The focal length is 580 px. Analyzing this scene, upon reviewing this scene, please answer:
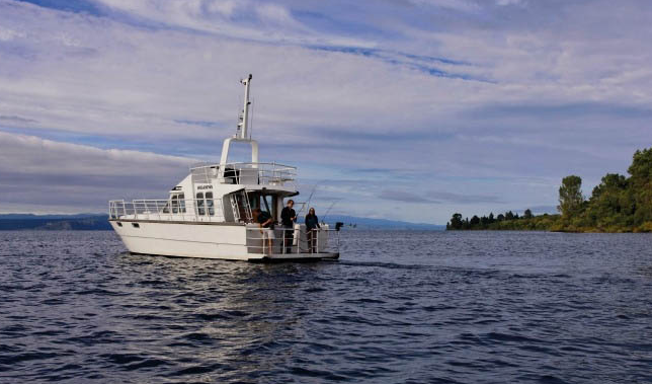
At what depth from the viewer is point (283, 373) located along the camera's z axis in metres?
9.45

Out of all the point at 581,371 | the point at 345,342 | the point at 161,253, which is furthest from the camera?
the point at 161,253

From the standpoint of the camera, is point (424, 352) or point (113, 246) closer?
point (424, 352)

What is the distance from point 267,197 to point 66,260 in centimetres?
1509

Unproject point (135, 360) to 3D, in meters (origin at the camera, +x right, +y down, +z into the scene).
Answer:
(-3.38, 2.98, 10.19)

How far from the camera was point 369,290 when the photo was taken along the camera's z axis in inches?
773

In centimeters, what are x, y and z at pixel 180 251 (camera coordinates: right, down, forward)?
(-756, 311, 2993)

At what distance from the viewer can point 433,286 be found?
69.6 feet

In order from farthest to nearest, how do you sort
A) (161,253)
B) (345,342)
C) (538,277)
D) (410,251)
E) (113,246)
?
1. (113,246)
2. (410,251)
3. (161,253)
4. (538,277)
5. (345,342)

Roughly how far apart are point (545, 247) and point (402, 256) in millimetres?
24471

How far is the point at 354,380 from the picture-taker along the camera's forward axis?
29.8 ft

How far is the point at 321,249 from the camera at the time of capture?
29309 millimetres

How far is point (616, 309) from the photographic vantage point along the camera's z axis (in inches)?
632

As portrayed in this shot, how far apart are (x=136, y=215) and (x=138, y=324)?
20085mm

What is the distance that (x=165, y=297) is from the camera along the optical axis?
1761 centimetres

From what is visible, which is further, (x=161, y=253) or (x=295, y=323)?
(x=161, y=253)

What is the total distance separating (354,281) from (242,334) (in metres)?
10.3

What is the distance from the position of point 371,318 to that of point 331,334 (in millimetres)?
2153

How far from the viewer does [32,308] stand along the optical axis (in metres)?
15.8

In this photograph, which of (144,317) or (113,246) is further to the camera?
(113,246)

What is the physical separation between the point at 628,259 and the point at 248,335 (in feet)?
110

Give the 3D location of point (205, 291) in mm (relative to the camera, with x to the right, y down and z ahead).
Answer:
(-3932, 3226, 18713)

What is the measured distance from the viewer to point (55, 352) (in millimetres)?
10765
